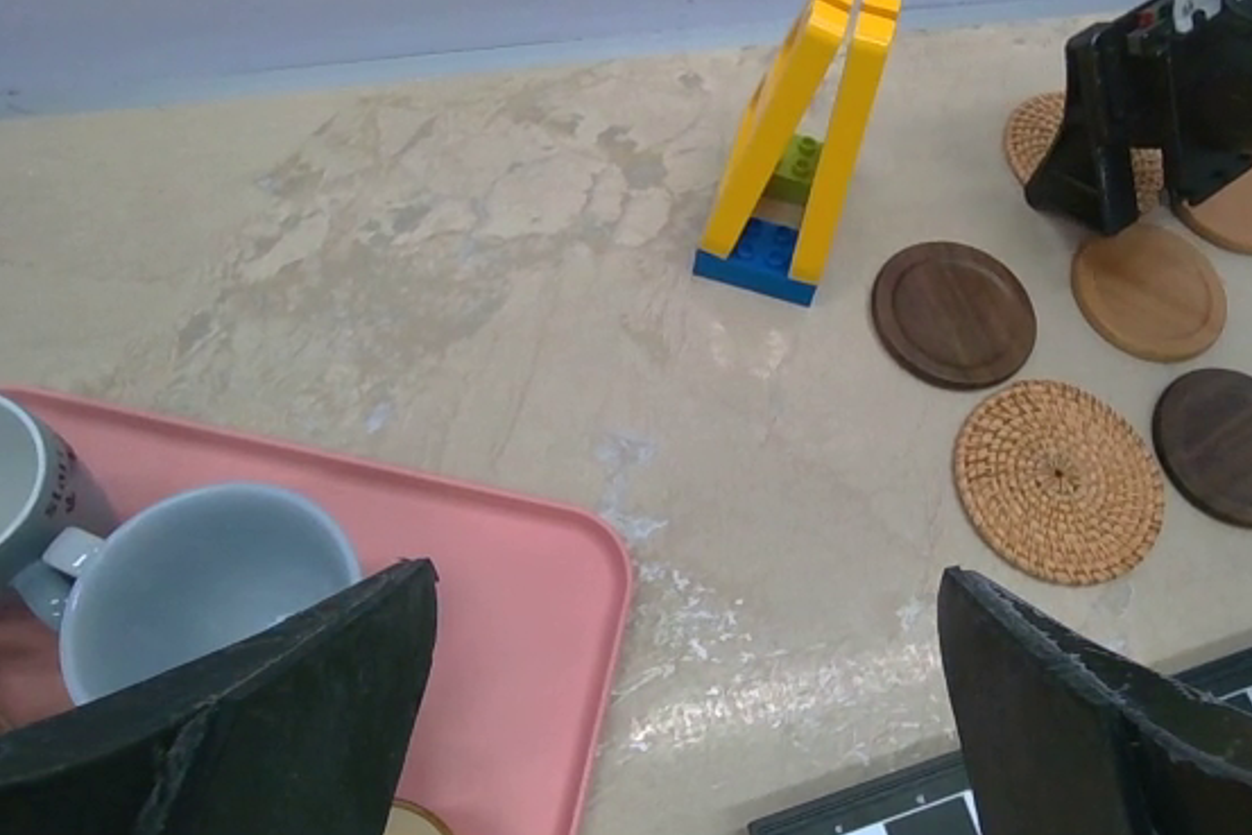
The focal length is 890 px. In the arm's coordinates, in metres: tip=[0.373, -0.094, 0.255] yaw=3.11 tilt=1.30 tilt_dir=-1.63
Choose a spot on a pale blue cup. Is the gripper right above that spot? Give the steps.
Pale blue cup: pixel (213, 564)
Spot straight below the gripper: (648, 760)
Error right in the picture ≈ -0.156 m
Error up in the picture ≈ 0.054 m
Picture right, in the arm's axes = (cos(yaw), sin(yaw)) = (cos(3.11), sin(3.11)) = (-1.000, 0.032)
Picture up, in the arm's axes = (-sin(yaw), cos(yaw)) = (-0.032, -1.000)
Move = error right × picture right + error up × picture up = -0.156 × (-1.000, 0.032) + 0.054 × (-0.032, -1.000) = (0.154, -0.059) m
Target = tip + move = (0.373, -0.094) + (0.154, -0.059) = (0.527, -0.153) m
Length of the move = √(0.154² + (-0.059)²) = 0.165 m
Lined up (within 0.02 m)? 0.165 ≥ 0.02, so no
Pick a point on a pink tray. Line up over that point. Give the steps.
Pink tray: pixel (530, 571)
Spot straight below the gripper: (648, 760)
Error right in the picture ≈ -0.054 m
Error up in the picture ≈ 0.077 m
Picture right, in the arm's axes = (cos(yaw), sin(yaw)) = (cos(3.11), sin(3.11)) = (-1.000, 0.032)
Picture up, in the arm's axes = (-sin(yaw), cos(yaw)) = (-0.032, -1.000)
Move = error right × picture right + error up × picture up = -0.054 × (-1.000, 0.032) + 0.077 × (-0.032, -1.000) = (0.052, -0.079) m
Target = tip + move = (0.373, -0.094) + (0.052, -0.079) = (0.425, -0.173) m
Length of the move = √(0.052² + (-0.079)²) = 0.095 m
Lined up to begin with (within 0.02 m)? 0.095 ≥ 0.02, so no
